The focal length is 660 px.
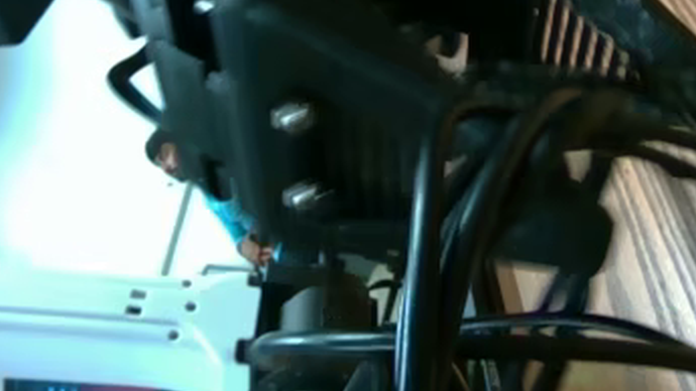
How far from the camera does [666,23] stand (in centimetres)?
12.7

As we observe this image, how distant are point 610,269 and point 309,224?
262 millimetres

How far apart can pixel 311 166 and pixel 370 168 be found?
0.013 m

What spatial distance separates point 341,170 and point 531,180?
4.0cm

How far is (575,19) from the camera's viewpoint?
142 mm

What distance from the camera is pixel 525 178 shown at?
0.105 metres

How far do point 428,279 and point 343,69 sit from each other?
4.4cm

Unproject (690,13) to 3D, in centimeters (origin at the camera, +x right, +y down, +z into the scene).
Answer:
(18.4, -9.8, 32.9)

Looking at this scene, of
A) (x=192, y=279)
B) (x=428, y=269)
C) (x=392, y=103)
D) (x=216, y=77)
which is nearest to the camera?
(x=428, y=269)

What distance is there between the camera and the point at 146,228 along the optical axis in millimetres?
2878

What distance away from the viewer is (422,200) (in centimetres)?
9.2

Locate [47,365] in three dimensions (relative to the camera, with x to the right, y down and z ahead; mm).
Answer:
(-155, 88, 363)

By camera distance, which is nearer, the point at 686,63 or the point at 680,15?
the point at 686,63

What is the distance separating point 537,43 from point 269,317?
0.854 ft

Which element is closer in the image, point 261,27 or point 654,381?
point 261,27

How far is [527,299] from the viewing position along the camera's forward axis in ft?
1.426

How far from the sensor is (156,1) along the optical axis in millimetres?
125

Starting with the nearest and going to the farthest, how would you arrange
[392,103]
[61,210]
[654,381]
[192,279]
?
[392,103] → [654,381] → [192,279] → [61,210]

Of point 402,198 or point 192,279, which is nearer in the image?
point 402,198

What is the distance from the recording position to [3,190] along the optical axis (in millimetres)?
2863

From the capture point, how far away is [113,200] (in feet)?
9.476

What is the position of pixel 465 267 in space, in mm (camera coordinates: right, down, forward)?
(16, 10, 88)

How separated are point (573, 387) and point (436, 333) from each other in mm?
315
